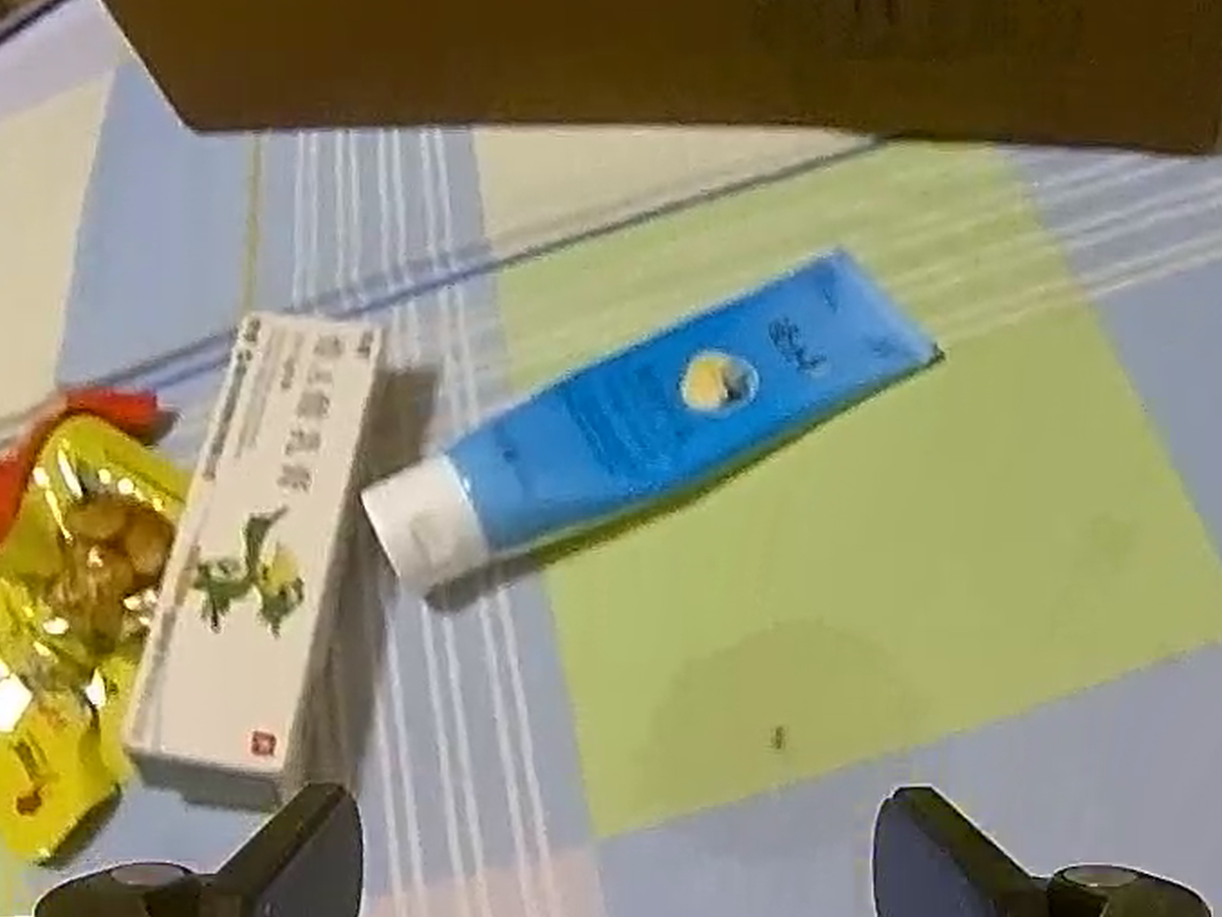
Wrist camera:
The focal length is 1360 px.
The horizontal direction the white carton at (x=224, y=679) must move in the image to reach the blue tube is right.
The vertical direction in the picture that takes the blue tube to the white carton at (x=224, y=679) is down.
